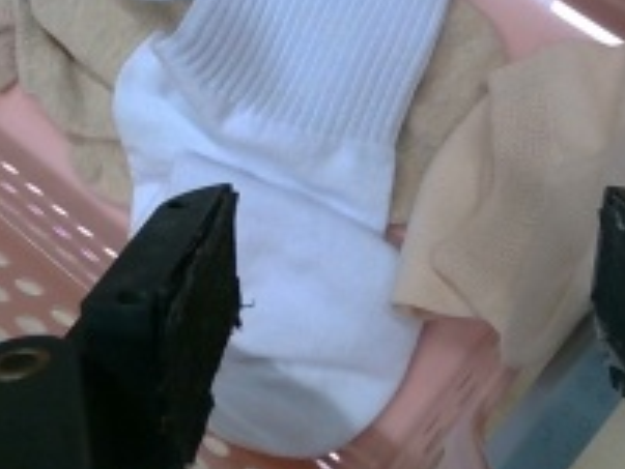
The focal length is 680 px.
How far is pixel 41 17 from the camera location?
0.210 meters

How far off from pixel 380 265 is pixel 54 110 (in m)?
0.112

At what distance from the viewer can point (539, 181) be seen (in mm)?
168

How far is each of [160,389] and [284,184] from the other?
0.134 m

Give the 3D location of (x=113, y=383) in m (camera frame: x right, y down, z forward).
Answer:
(-0.020, 0.015, 0.072)

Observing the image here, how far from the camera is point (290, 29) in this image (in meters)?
0.196

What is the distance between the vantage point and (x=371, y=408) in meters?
0.207

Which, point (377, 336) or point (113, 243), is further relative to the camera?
point (113, 243)

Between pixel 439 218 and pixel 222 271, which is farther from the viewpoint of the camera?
pixel 439 218

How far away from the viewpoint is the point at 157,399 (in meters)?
0.071

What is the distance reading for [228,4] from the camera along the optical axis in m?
0.191

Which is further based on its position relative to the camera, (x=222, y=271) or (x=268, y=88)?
(x=268, y=88)

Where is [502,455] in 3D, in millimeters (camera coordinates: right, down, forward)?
(36, 41, 127)

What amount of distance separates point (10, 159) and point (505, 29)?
0.558 feet

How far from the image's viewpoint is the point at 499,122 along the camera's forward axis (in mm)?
179

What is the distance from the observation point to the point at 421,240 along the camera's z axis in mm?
188

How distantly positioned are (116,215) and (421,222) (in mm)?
103
